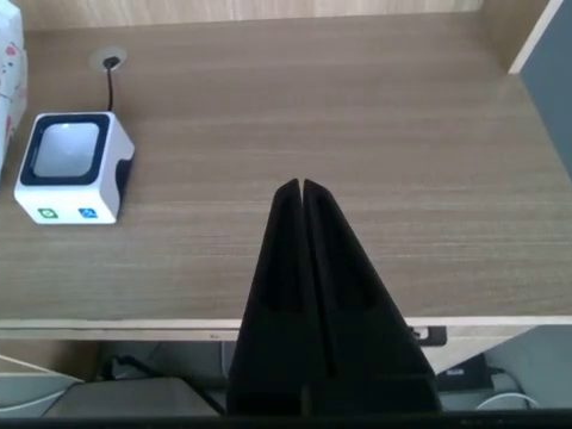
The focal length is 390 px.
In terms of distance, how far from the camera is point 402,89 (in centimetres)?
53.9

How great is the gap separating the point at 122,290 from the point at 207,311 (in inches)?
3.65

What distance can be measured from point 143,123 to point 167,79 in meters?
0.089

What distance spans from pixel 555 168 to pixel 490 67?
18.1cm

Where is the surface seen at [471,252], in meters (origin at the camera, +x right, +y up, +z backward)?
(0.193, -0.039, -0.416)

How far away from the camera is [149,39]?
605mm

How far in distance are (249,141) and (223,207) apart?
0.338ft

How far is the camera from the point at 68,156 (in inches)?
15.81

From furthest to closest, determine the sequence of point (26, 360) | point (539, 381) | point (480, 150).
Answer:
1. point (539, 381)
2. point (26, 360)
3. point (480, 150)

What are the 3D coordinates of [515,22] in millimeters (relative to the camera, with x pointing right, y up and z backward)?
(301, 253, -525)

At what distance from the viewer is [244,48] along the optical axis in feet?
1.937

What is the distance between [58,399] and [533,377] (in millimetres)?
1224

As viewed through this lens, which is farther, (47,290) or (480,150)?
(480,150)

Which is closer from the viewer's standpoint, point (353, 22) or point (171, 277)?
point (171, 277)

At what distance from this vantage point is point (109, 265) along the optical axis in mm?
403

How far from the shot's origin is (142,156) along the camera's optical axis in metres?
0.480

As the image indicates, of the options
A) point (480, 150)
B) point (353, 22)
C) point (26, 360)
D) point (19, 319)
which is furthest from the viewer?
point (26, 360)

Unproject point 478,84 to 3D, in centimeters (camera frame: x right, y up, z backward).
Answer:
(26.3, 17.9, -54.6)

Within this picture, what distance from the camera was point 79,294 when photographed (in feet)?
1.266

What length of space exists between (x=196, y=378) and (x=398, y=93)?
0.852 metres

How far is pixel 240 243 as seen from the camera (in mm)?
418

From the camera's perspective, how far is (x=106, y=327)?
0.380m

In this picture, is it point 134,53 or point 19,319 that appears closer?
point 19,319
